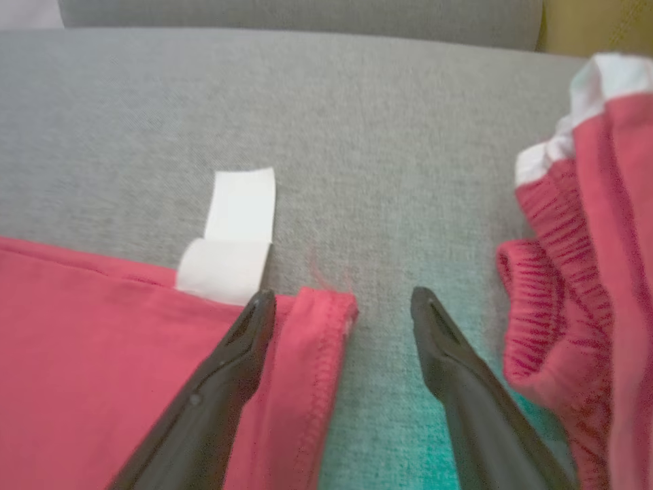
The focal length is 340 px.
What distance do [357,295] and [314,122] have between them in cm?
9.3

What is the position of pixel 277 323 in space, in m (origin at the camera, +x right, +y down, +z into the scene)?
(-0.015, 0.025, 0.105)

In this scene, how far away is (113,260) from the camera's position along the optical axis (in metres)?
0.120

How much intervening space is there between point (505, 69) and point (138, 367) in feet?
0.809

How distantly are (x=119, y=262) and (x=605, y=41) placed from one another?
454mm

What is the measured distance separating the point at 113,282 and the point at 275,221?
0.059 metres

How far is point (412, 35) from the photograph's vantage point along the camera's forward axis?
14.37 inches

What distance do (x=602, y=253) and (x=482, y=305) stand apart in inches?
1.86

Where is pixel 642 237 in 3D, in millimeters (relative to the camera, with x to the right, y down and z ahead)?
(68, -2, 69)

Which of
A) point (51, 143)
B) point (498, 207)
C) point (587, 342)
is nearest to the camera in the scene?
point (587, 342)

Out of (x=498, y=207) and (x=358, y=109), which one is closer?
(x=498, y=207)

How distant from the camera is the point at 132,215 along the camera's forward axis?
0.442ft

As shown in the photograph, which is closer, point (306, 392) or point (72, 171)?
point (306, 392)

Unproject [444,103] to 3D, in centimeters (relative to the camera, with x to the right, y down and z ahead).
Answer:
(6.2, -7.4, 17.8)

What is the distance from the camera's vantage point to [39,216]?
13.5 cm

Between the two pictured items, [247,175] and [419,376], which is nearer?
[419,376]

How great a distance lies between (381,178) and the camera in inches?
5.73

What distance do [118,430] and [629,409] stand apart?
12.5cm

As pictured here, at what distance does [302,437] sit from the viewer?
84mm

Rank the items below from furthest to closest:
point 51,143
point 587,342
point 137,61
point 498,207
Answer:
point 137,61 → point 51,143 → point 498,207 → point 587,342

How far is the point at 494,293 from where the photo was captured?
0.385ft

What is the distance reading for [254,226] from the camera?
13.0 cm

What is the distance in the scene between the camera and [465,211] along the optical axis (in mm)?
136
